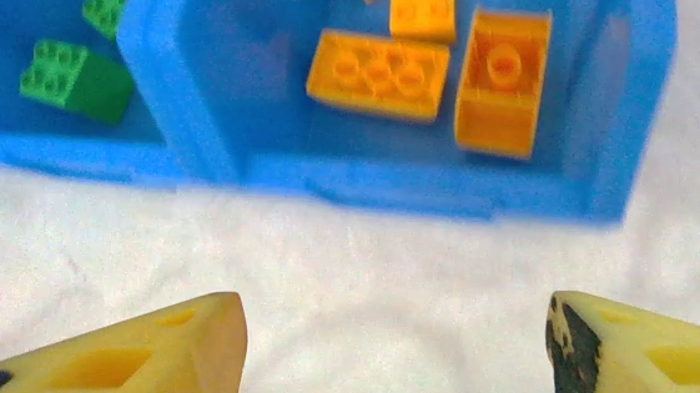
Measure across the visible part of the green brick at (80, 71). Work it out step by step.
Physical size ≈ 3.2 cm
Edges: (68, 110), (88, 51)
Size in the image = √((88 − 68)² + (110 − 51)²) = 62 px
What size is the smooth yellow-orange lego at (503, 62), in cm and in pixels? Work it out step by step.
Physical size ≈ 6.0 cm
Edges: (490, 152), (511, 13)
Size in the image = √((511 − 490)² + (152 − 13)²) = 141 px
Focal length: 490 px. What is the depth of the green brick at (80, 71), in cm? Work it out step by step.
Depth = focal length × physical size ÷ size in the image = 490 × 3.2 ÷ 62 = 25.3 cm
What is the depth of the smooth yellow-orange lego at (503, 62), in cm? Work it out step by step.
Depth = focal length × physical size ÷ size in the image = 490 × 6.0 ÷ 141 = 20.9 cm
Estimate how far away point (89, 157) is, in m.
0.215
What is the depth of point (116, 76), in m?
0.272
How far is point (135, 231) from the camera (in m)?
0.262
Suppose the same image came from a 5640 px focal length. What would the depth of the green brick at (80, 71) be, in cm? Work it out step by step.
Depth = focal length × physical size ÷ size in the image = 5640 × 3.2 ÷ 62 = 291.1 cm
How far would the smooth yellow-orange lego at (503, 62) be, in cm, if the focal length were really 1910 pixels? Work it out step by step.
Depth = focal length × physical size ÷ size in the image = 1910 × 6.0 ÷ 141 = 81.3 cm
